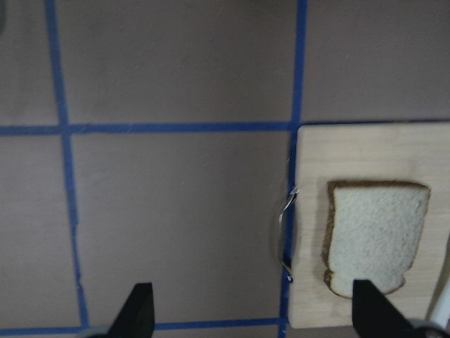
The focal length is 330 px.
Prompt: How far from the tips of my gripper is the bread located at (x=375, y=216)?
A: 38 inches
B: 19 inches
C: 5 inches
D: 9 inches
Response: D

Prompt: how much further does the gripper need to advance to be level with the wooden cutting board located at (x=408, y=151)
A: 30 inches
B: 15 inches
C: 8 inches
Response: C

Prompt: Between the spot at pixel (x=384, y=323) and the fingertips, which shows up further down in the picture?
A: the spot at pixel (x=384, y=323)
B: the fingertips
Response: A

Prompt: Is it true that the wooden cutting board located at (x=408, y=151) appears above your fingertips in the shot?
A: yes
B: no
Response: A

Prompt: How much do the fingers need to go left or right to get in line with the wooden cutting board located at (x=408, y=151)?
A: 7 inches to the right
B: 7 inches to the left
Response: A

